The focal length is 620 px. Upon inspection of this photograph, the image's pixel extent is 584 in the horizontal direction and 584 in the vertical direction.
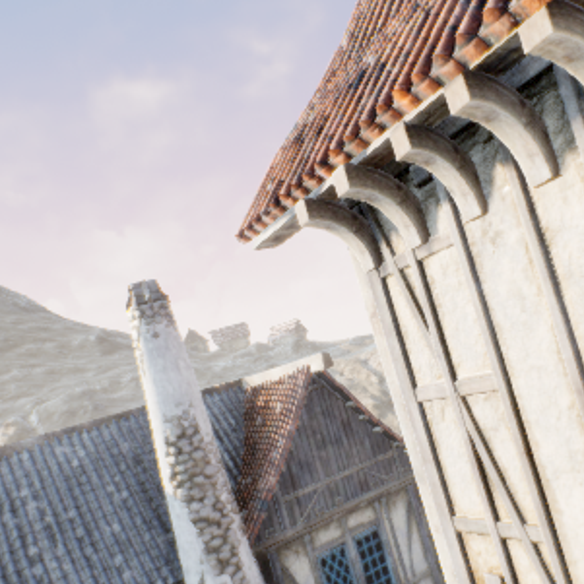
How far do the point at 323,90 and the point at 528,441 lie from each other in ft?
11.0

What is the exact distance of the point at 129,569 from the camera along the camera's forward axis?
10590 millimetres

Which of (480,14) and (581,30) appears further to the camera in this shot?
(480,14)

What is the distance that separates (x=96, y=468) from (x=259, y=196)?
8.89 meters

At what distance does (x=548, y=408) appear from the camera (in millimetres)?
3182

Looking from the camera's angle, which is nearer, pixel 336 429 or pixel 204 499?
pixel 204 499

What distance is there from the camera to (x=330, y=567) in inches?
460

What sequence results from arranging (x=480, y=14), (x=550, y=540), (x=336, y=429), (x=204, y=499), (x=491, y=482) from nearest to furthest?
(x=480, y=14) → (x=550, y=540) → (x=491, y=482) → (x=204, y=499) → (x=336, y=429)

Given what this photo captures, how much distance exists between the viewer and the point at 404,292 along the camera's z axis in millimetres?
4064

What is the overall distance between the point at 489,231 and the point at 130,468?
10551 millimetres

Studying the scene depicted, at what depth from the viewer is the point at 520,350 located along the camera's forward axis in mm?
3283

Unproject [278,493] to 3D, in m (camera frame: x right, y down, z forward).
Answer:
(-0.19, 3.72, 11.35)

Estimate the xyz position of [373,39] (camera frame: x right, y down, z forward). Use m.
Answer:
(0.64, -1.88, 4.68)

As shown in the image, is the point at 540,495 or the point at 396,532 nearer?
the point at 540,495

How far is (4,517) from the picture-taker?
11.1m

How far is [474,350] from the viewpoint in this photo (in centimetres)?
361

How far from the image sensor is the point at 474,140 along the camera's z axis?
3.32m

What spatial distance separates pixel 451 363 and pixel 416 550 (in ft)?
33.8

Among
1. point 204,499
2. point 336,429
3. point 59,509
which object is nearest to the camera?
point 204,499

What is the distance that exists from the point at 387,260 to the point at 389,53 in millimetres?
1295

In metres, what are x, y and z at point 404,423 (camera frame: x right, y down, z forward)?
(0.85, 0.98, 4.48)

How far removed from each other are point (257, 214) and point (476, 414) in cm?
221

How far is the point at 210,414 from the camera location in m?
13.7
